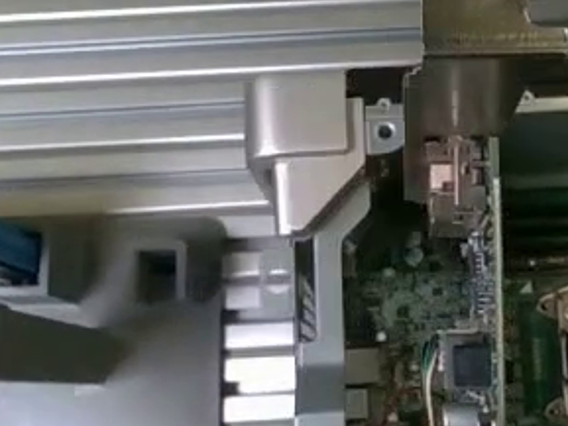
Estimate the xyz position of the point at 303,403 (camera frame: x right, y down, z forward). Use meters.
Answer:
(0.007, 0.064, 0.254)

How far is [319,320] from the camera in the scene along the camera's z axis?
273mm

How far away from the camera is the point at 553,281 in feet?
1.302

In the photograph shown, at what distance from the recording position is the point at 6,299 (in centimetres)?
42.6

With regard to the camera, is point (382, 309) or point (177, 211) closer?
point (382, 309)

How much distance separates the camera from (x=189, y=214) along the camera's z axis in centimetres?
44.9

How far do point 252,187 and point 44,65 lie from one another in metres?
0.144

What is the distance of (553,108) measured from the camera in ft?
0.878

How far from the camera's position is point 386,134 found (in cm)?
27.2

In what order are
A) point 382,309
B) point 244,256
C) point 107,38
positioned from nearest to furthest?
1. point 382,309
2. point 244,256
3. point 107,38

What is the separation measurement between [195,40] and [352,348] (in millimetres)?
209

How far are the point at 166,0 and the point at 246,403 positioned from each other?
0.241 m

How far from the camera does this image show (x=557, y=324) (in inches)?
15.38

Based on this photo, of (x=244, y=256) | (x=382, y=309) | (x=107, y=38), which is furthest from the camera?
(x=107, y=38)

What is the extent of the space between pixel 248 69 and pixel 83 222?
129mm

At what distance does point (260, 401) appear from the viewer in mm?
421

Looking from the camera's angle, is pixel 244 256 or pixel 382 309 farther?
pixel 244 256

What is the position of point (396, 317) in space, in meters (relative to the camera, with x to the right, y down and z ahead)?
(0.060, 0.055, 0.404)

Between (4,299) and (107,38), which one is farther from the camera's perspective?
(107,38)

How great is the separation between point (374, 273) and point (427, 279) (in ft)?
0.094

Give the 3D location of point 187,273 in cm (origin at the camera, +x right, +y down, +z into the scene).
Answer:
(-4.8, 3.2, 40.4)

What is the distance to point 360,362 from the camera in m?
0.372

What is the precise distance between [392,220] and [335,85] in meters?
0.155
